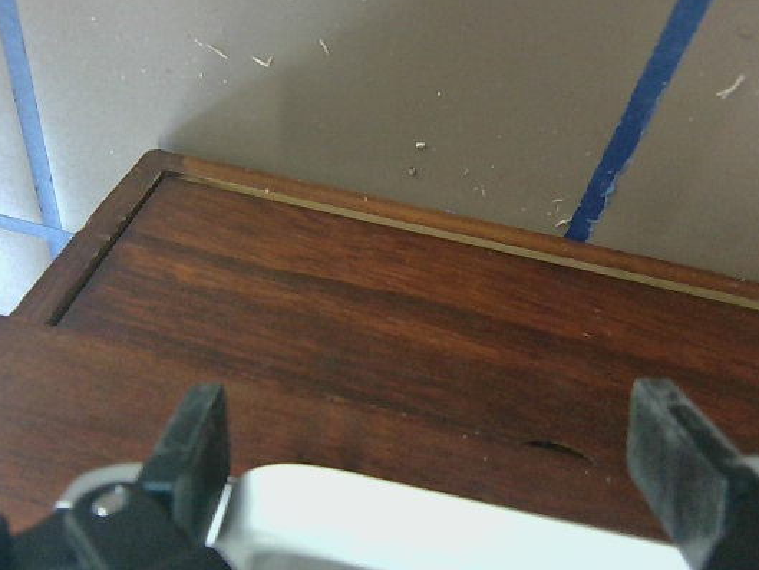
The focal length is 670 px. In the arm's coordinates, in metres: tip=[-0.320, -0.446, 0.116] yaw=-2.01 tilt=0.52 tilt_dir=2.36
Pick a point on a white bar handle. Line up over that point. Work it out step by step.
White bar handle: pixel (383, 513)
Where the gripper would land: (475, 123)
Offset right in the image ≈ -0.009 m
Offset up in the image ≈ -0.042 m
Image right, in the arm's axes = (cos(yaw), sin(yaw)) = (cos(-2.01), sin(-2.01)) = (-0.425, -0.905)
Image up, in the arm's axes = (-sin(yaw), cos(yaw)) = (0.905, -0.425)
Move = offset right × image right + offset up × image up = -0.009 × (-0.425, -0.905) + (-0.042) × (0.905, -0.425) = (-0.034, 0.026) m
New position = tip + move = (-0.320, -0.446) + (-0.034, 0.026) = (-0.354, -0.420) m
Length of the move = √((-0.034)² + 0.026²) = 0.043 m
Lined up already (within 0.02 m)? 0.043 ≥ 0.02, so no
